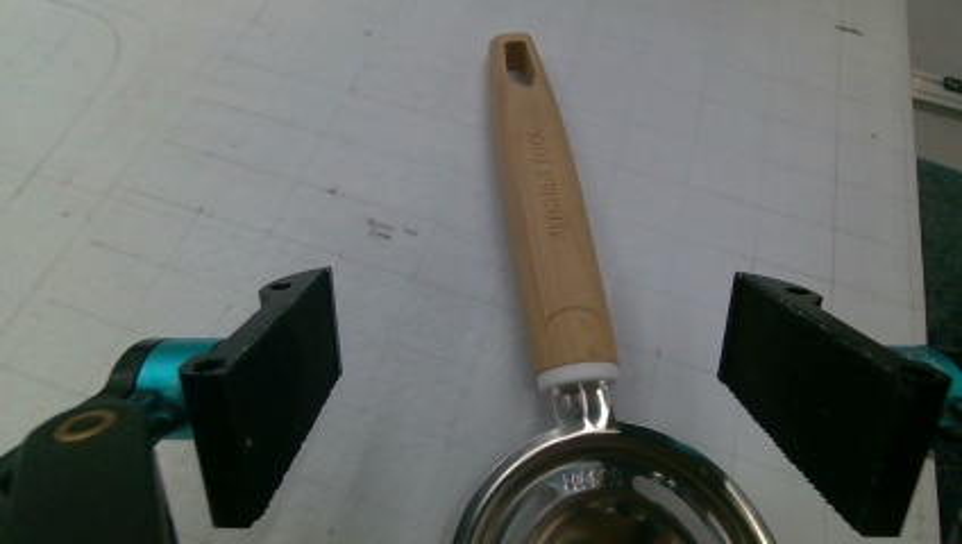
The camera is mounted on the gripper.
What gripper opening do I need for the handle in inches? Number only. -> 0.9
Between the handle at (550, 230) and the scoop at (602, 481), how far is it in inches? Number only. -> 2.5
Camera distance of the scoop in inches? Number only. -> 4.6
